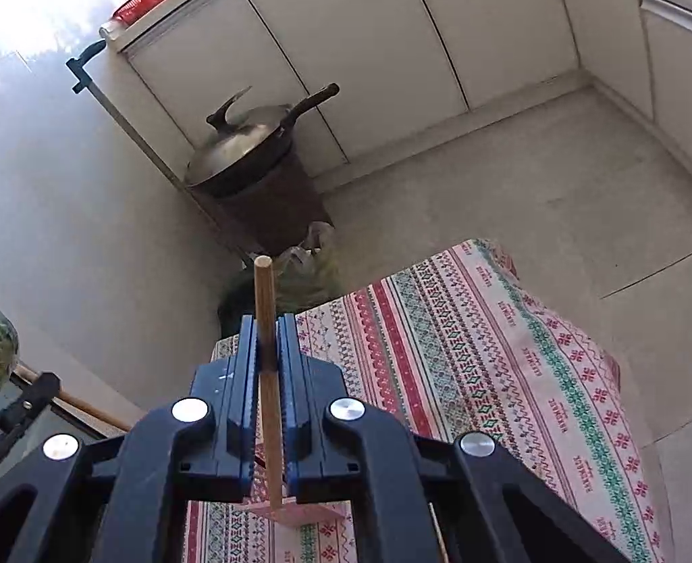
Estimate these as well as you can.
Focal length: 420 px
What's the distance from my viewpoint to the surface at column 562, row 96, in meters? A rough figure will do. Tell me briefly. The surface at column 562, row 96 sits about 1.10 m away.
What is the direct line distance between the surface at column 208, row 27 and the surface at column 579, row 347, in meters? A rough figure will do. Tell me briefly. About 1.10 m, straight-line.
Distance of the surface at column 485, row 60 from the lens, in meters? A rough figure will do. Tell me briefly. The depth is 1.02 m.
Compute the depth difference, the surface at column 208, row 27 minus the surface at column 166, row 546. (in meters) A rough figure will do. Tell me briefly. It's 0.87 m deeper.
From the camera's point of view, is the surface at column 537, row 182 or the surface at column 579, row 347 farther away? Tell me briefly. The surface at column 537, row 182, by depth.
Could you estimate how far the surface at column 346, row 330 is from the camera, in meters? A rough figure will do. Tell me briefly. Roughly 0.58 m.
